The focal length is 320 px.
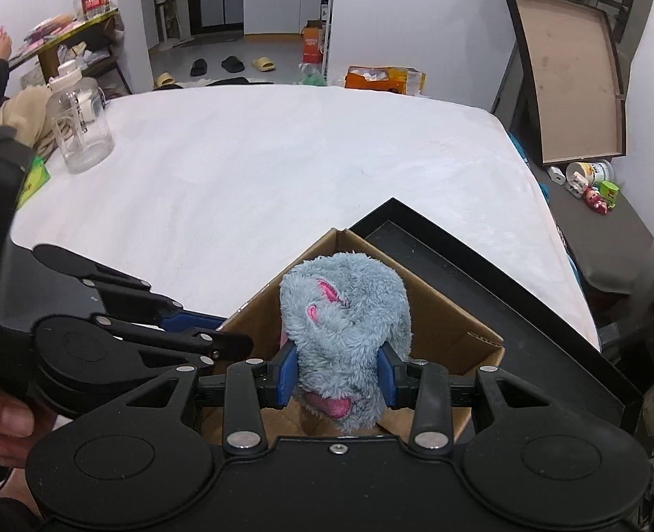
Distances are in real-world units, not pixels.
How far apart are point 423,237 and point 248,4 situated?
271.3 centimetres

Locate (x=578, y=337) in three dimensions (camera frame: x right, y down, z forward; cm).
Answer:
(27.9, 7.9, 26.7)

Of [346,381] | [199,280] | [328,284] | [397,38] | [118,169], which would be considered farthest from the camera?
[397,38]

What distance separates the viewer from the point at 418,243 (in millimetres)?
371

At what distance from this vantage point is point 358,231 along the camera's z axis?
1.155ft

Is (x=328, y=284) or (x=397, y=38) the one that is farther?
(x=397, y=38)

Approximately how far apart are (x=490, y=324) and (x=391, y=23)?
146.2cm

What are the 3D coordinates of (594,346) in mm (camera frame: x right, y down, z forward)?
(329, 97, 281)

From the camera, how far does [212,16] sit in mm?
2320

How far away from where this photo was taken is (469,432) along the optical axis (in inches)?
9.37

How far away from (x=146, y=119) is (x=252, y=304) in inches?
23.71

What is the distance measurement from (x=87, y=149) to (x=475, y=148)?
73.3 centimetres

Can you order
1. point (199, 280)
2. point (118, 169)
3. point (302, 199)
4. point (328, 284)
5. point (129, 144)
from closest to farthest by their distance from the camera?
point (328, 284)
point (199, 280)
point (302, 199)
point (118, 169)
point (129, 144)

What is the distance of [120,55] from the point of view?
1.182 m

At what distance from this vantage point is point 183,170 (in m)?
0.446

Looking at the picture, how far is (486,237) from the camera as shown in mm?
389

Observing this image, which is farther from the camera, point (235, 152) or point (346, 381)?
point (235, 152)

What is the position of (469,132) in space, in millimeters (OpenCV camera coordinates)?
(282, -268, 553)

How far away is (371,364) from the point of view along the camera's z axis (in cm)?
12.2

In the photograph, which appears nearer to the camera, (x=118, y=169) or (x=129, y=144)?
(x=118, y=169)

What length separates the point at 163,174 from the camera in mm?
442

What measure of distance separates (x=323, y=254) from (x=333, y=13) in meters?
1.472

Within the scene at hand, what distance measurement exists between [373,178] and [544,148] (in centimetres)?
44.0
